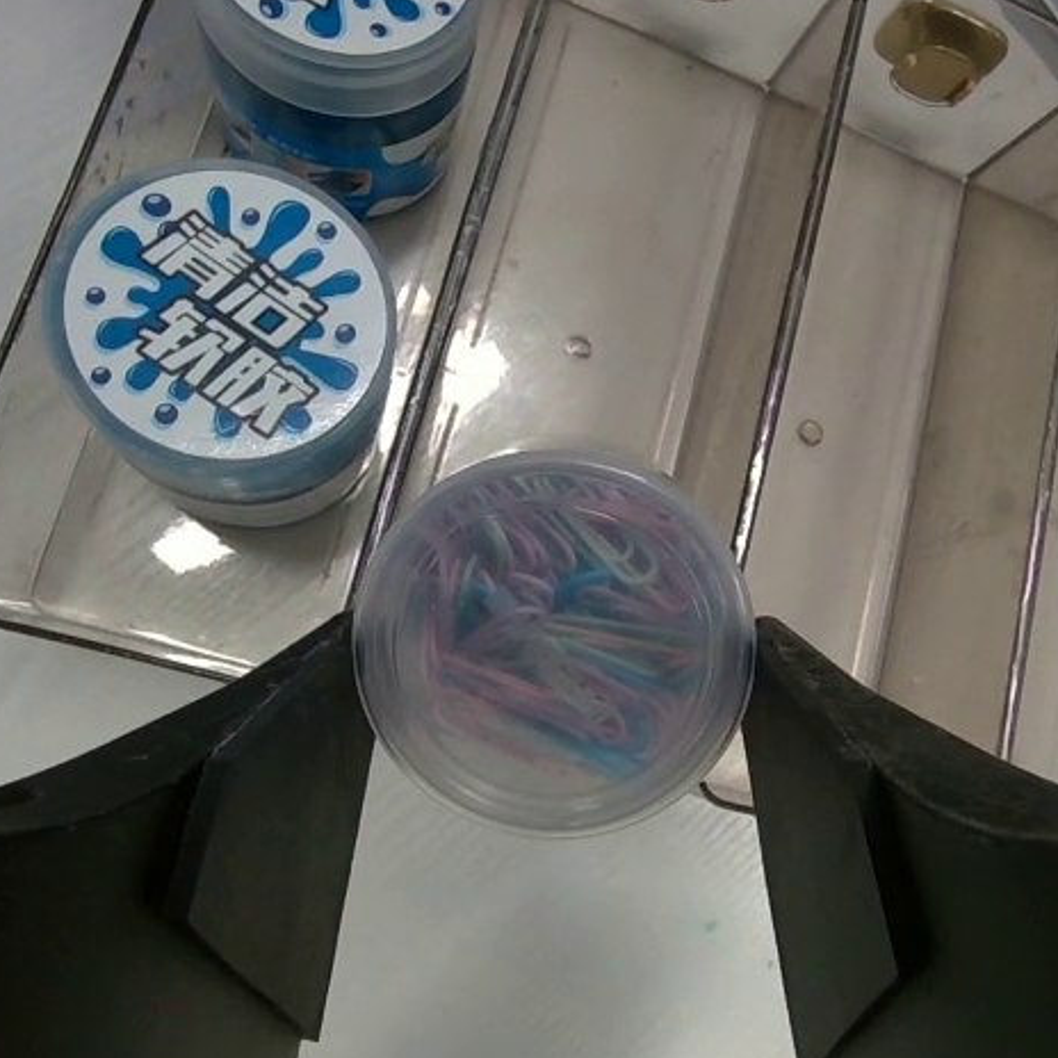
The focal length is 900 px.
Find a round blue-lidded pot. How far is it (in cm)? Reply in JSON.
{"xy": [220, 304], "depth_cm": 16.8}
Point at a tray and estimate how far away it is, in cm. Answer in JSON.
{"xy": [910, 334], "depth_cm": 29.6}
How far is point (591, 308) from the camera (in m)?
0.266
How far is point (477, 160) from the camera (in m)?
0.262
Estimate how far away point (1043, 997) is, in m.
0.055
